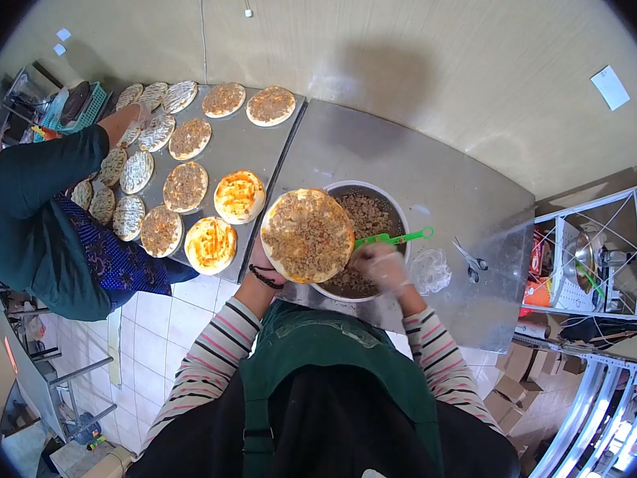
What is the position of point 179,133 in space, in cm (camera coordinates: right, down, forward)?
(-43.8, -33.9, 63.5)

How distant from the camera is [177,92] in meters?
0.651

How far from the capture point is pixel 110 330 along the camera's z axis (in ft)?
3.877

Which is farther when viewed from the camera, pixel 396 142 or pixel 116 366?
pixel 116 366

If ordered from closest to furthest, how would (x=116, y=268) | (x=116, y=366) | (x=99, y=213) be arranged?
1. (x=116, y=268)
2. (x=99, y=213)
3. (x=116, y=366)

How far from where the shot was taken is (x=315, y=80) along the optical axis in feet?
1.978

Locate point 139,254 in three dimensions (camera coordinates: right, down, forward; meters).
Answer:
(-0.618, 0.047, 0.680)

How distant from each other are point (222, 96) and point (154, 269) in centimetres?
67.3

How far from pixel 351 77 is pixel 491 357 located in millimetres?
1729

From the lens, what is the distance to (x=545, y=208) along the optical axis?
0.771 metres

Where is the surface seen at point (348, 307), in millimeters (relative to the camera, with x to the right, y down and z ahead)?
(79, 177, 616)

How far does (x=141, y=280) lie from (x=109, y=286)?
0.174m

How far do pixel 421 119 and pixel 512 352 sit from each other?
4.753 ft

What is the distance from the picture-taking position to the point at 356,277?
52.1cm

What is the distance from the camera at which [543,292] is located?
77.4 centimetres

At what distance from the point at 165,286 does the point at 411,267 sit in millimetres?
892

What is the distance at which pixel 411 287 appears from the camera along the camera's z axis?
39.2cm

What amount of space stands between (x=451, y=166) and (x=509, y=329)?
573mm

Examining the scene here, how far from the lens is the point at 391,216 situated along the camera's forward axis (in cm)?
52.9

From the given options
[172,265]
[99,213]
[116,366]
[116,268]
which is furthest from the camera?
[116,366]

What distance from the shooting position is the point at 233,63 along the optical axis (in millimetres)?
579

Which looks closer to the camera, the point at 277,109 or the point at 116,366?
the point at 277,109

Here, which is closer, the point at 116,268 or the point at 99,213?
the point at 116,268
